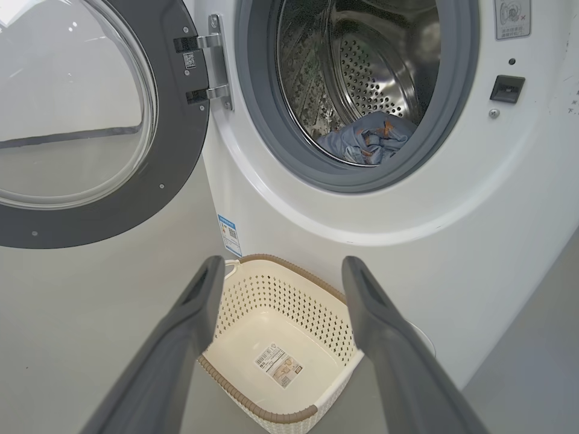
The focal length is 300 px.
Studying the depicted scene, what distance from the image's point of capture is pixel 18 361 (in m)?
0.541

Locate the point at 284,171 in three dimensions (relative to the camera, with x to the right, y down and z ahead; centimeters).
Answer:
(-0.9, -7.5, 49.0)

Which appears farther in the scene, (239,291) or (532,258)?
(239,291)

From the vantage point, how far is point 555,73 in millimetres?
222

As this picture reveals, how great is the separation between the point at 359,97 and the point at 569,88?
1.549ft

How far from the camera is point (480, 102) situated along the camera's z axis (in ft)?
0.888

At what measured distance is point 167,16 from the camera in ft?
1.227

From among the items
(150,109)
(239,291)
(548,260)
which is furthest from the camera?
(239,291)

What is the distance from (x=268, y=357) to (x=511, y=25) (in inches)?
21.46

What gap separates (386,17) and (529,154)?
462mm

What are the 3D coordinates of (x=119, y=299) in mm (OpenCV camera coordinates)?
(-387, 188, 659)

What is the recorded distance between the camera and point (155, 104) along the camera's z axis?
16.19 inches

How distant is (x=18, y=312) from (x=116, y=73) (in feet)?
2.060

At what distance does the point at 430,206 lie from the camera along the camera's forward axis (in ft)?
1.152

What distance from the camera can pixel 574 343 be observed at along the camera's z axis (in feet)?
1.795

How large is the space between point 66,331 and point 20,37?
1.835 feet

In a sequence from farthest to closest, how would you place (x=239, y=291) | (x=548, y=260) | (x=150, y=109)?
(x=239, y=291) → (x=150, y=109) → (x=548, y=260)

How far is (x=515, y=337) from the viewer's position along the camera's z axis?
55.5 centimetres

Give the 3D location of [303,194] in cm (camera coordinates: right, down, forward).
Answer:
(2.2, -3.7, 48.7)

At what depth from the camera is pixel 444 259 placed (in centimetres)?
35.5

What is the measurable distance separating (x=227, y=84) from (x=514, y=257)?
17.27 inches

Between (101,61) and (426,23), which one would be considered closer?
(101,61)

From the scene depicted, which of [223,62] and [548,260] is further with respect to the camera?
[223,62]
